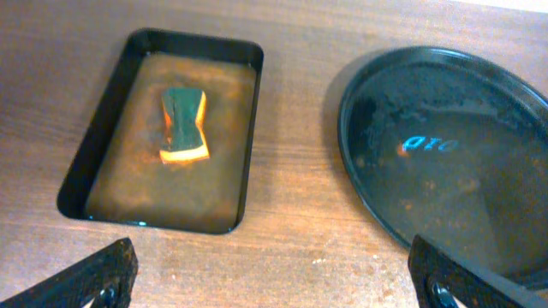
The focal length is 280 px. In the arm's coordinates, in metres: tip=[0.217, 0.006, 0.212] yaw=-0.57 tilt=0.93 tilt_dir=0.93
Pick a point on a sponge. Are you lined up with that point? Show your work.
Sponge: at (183, 149)
Spot straight below the gripper: (251, 281)
Offset right in the image ≈ -0.085 m
Offset up in the image ≈ 0.136 m
Image right, in the arm's axes = (cos(yaw), sin(yaw)) = (cos(-0.57), sin(-0.57)) = (0.842, -0.540)
Image up, in the arm's axes = (-sin(yaw), cos(yaw)) = (0.540, 0.842)
Move = offset right * image right + offset up * image up = -0.085 * (0.842, -0.540) + 0.136 * (0.540, 0.842) = (0.002, 0.160) m
Target = tip + move = (0.217, 0.006) + (0.002, 0.160) = (0.219, 0.166) m
Distance to move = sqrt(0.002^2 + 0.160^2) = 0.160 m
Lined up (within 0.02 m)? 0.160 >= 0.02, so no
